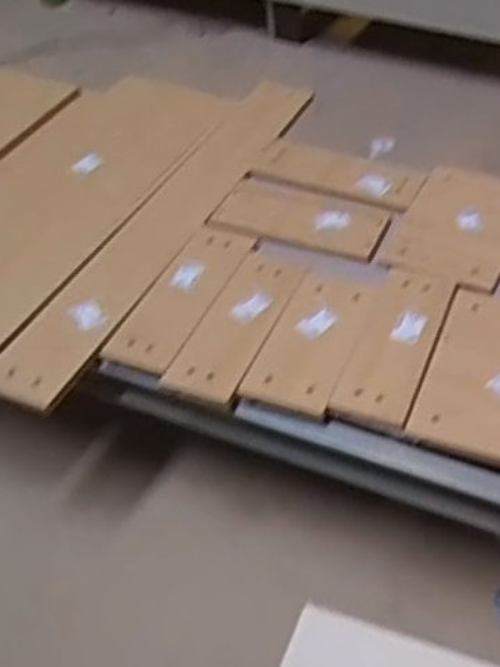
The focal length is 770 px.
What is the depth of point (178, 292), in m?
1.221
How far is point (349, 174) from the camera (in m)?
1.431
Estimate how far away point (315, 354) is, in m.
1.152
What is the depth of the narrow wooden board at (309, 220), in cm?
136.2
